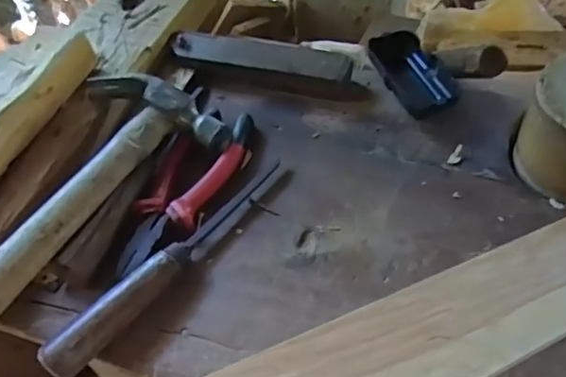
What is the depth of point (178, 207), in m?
0.449
